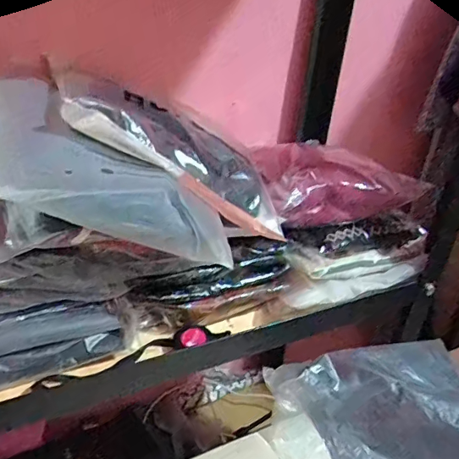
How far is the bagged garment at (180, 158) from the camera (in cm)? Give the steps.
Edge pixels: (45, 63), (280, 223)
Physical size ≈ 35.7 cm
Size in pixels = sqrt((280 - 45)^2 + (223 - 63)^2) = 284 px
Focal length ≈ 490 px
Depth = focal length * physical size / size in pixels = 490 * 35.7 / 284 = 61.6 cm
